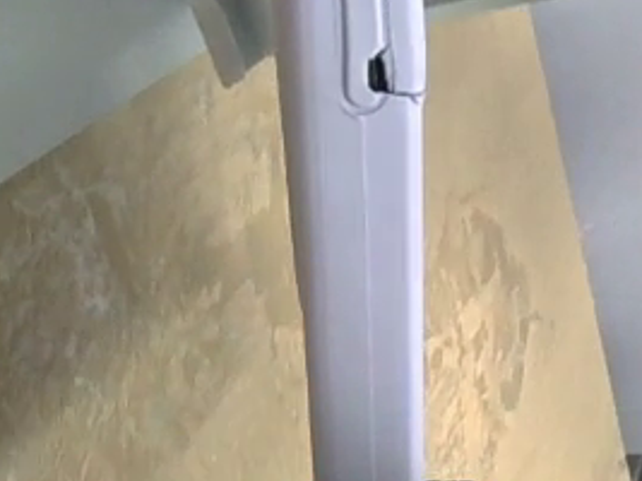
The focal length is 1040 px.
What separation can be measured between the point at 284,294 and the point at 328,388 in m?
0.141

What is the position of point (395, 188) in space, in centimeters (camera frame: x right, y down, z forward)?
(0.7, -0.5, 10.1)

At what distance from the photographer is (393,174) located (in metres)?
0.100

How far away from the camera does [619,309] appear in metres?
0.518

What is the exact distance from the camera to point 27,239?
7.22 inches

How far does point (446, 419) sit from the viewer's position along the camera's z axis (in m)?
0.318

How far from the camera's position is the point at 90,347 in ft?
0.634

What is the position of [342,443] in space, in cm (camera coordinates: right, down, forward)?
(0.3, 2.2, 11.0)

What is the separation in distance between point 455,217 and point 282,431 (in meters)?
0.120

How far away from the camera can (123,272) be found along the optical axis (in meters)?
0.202

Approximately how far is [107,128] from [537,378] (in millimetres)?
235

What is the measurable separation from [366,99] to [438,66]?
0.240 metres

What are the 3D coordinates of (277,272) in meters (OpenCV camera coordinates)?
(-0.009, 0.008, 0.247)

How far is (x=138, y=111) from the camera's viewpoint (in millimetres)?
210

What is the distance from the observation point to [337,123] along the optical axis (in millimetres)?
99

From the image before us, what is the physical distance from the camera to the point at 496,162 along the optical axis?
367mm
